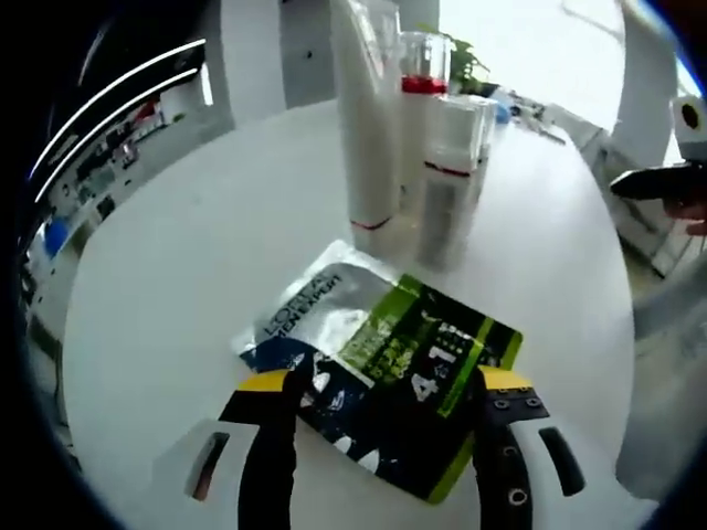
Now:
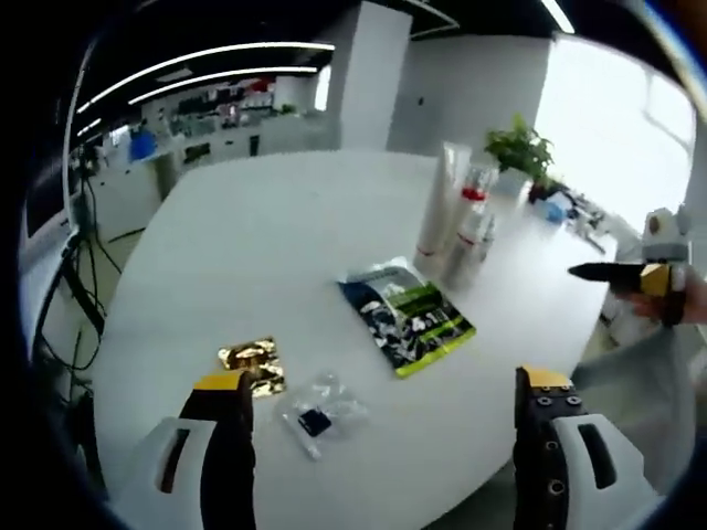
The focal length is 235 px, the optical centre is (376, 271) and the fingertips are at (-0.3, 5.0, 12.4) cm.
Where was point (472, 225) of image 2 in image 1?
[455, 139]
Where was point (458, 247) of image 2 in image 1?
[439, 189]
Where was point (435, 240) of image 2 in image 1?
[384, 193]
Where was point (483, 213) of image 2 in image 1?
[471, 109]
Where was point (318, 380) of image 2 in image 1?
out of view
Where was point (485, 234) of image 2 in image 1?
[479, 151]
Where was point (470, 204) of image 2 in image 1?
[428, 103]
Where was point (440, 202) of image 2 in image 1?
[369, 119]
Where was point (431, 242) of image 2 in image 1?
[376, 201]
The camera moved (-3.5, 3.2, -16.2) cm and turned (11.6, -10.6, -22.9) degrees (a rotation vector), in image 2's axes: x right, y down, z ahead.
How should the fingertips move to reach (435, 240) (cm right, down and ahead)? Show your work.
Same point in image 1: (384, 193)
Lens distortion: small
Corrected for the turn = (384, 193) rotated by (-11.6, 10.6, 22.9) degrees = (447, 258)
Parallax in y = 258 - 240 = 18 px
Pixels from centre = 258 - 271 = -13 px
Depth = (focal length × move down - pixels from centre × move ahead) / parallax = (235 × 3.2 - (-13) × (-16.2)) / 18 = (752 - 210.6) / 18 = 541.4 / 18 = 30.1 cm
Right of the camera ≈ 7.8 cm
Down from the camera ≈ -4.2 cm
Offset = (right, down, depth) - fingertips = (7.8, -4.2, 30.1) - (-0.3, 5.0, 12.4) = (8.1, -9.2, 17.7) cm
Between the fingers? no
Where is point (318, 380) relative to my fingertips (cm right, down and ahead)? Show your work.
Same point in image 1: out of view, so can't triangulate
Depth by eye ≈ 19.4 cm
Right of the camera ≈ -5.3 cm
Down from the camera ≈ 10.0 cm
Offset = (right, down, depth) - fingertips = (-5.3, 10.0, 19.4) - (-0.3, 5.0, 12.4) = (-5.0, 5.0, 7.0) cm
Between the fingers? no
